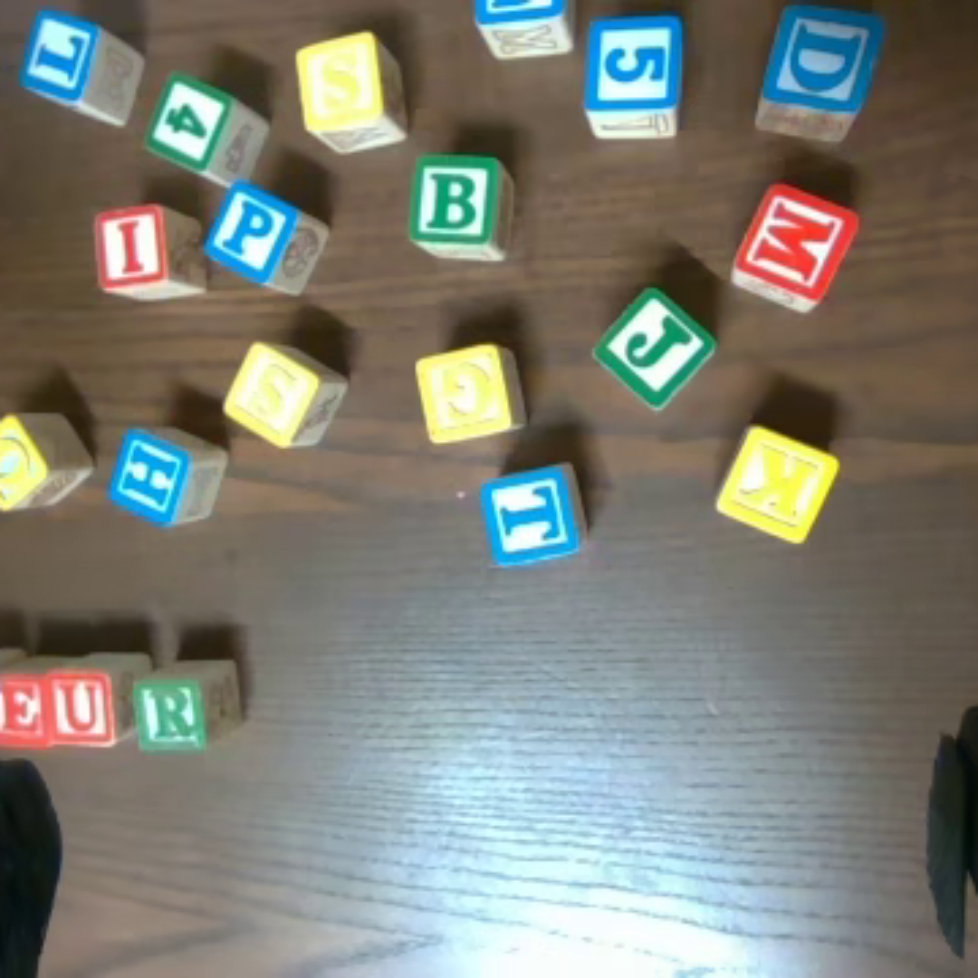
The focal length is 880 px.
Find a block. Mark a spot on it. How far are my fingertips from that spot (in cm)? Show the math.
Where the fingertips would meet: pixel (470, 808), depth ≈ 9.5 cm
Block: pixel (802, 229), depth ≈ 27.6 cm
Forward = object depth - fingertip depth = 27.6 - 9.5 = 18.1 cm
Right of the fingertips ≈ 10.4 cm
Down from the fingertips ≈ -11.5 cm
Distance = √(forward² + right² + down²) = √(18.1² + 10.4² + (-11.5)²) = 23.8 cm
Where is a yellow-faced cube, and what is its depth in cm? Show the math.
Pixel: (471, 392)
Edges: (422, 403), (520, 383)
Size in the image = √((520 - 422)² + (403 - 383)²) = 100 px
Real size ≈ 3.5 cm
Distance = focal length × real size / size in the image = 880 × 3.5 / 100 = 30.8 cm
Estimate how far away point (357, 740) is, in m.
0.360
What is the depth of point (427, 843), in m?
0.356
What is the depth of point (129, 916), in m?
0.395
